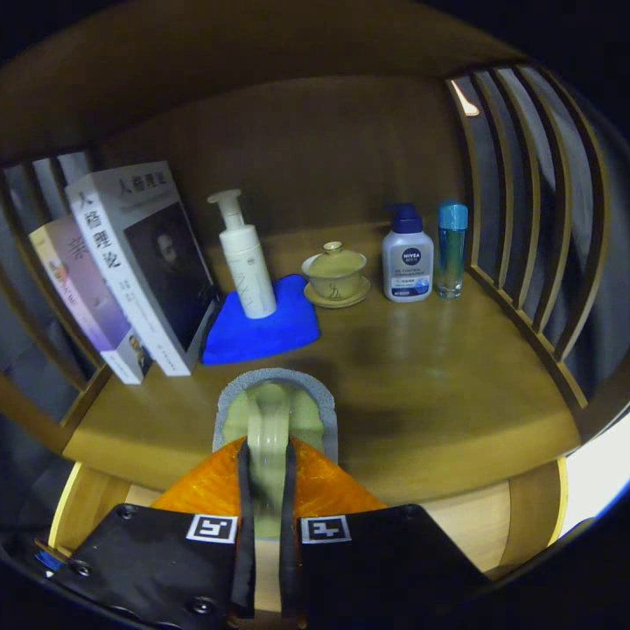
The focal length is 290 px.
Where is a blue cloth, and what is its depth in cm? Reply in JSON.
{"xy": [246, 339], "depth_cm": 31.8}
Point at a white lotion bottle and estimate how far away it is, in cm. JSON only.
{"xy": [242, 250], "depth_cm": 30.3}
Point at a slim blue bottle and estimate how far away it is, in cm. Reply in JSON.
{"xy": [452, 211], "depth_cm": 24.4}
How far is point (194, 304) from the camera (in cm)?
34.6
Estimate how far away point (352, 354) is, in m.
0.29
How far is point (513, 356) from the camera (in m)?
0.22
